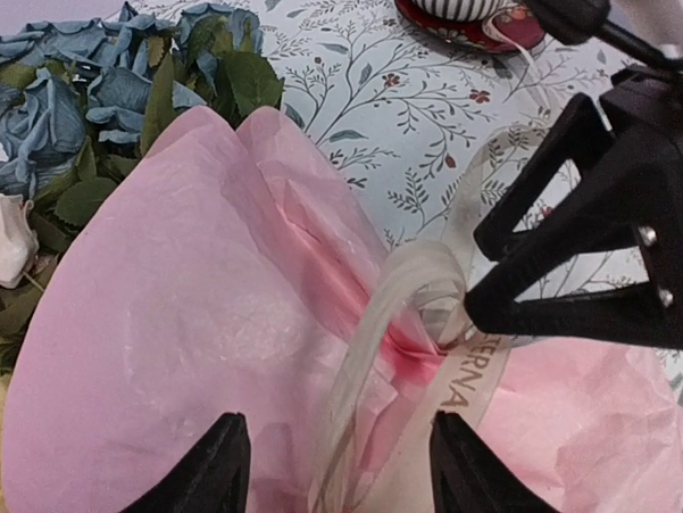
Projected onto the approach axis, the distance from the fingertips to the red patterned dish at (515, 23) comes to 0.320 m.
The distance from the camera to the bouquet at (81, 94) is 0.163 m.
For a straight-on approach to the bouquet at (81, 94), shift the end effector 0.136 m left and 0.083 m up.
